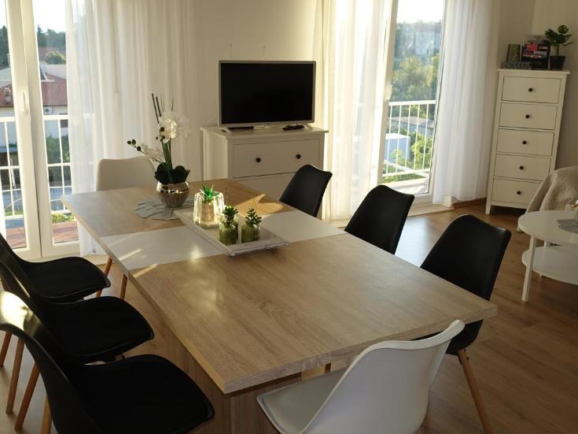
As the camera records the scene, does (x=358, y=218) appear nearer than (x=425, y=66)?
Yes

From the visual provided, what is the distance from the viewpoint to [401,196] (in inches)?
119

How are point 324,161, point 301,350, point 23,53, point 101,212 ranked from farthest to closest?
point 324,161 → point 23,53 → point 101,212 → point 301,350

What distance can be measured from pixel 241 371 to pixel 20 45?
3358 mm

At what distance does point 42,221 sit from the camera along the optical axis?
4447 mm

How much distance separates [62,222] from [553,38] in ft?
15.0

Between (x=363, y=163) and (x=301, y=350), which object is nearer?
(x=301, y=350)

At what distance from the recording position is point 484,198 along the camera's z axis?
21.5 feet

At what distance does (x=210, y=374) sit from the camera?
1.68m

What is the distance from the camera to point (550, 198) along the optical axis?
4.86m

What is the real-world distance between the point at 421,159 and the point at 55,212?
3622mm

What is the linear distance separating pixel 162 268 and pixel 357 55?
3.50 meters

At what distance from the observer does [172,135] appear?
9.60 ft

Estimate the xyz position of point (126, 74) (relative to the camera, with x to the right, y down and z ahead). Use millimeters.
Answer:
(-1133, -992, 4338)

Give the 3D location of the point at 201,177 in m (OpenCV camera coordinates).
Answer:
(-0.69, -0.31, 4.93)

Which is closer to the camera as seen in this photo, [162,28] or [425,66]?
[162,28]

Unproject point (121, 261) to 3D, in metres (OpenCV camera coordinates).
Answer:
(-0.64, 0.17, 2.38)

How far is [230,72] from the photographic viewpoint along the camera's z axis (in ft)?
15.1

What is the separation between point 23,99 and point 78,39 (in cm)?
54

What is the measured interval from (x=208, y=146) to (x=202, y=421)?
320cm

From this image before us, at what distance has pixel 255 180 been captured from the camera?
4.71 meters

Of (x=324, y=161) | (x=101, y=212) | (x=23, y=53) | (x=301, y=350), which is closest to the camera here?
(x=301, y=350)

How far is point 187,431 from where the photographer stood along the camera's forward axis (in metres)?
1.82
